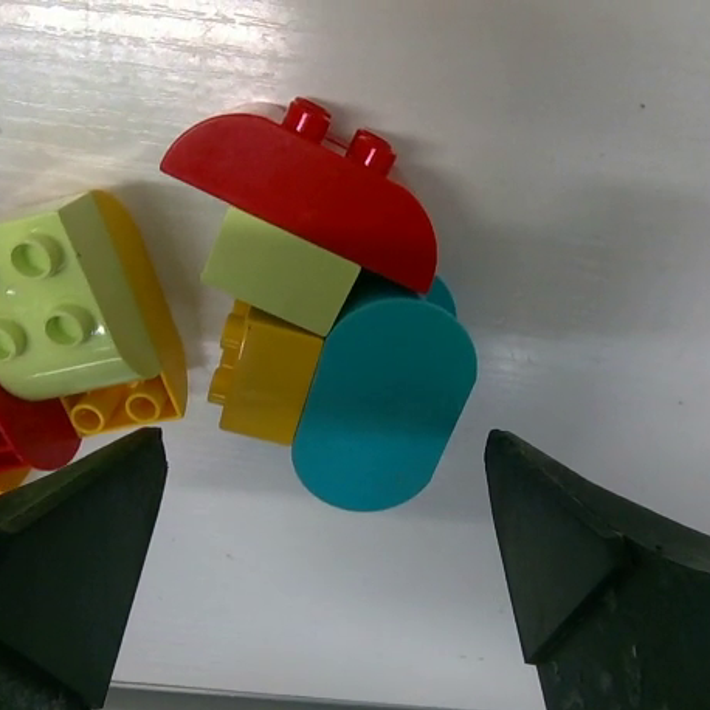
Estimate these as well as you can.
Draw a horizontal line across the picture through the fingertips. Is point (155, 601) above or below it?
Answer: Below
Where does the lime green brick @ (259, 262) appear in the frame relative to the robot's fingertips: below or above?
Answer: Above
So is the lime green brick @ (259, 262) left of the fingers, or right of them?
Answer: Left
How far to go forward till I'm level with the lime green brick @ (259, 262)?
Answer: 2.2 cm
